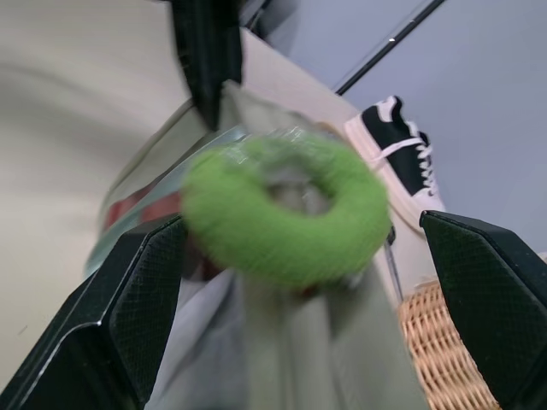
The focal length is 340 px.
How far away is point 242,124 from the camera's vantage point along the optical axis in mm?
143

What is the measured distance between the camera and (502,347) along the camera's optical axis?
69 mm

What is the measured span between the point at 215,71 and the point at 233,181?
0.305 feet

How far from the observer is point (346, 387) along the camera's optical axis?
0.10 m

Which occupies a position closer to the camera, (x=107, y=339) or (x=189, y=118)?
(x=107, y=339)

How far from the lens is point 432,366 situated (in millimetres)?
337

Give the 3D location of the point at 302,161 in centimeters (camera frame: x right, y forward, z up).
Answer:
(1.1, 11.3, 1.4)

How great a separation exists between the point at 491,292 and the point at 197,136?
0.15 m

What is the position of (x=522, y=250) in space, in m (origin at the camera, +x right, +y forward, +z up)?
(0.053, 0.070, -0.010)

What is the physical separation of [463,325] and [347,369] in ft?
0.12

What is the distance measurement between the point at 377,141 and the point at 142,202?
523mm

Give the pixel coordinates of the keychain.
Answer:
[285,210]

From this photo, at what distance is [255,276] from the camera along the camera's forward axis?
0.10m

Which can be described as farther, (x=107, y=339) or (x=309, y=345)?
(x=309, y=345)

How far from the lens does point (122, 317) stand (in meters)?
0.06

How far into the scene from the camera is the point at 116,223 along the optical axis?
0.513 feet

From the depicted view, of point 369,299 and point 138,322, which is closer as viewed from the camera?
point 138,322

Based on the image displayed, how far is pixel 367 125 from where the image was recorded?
60.6 centimetres
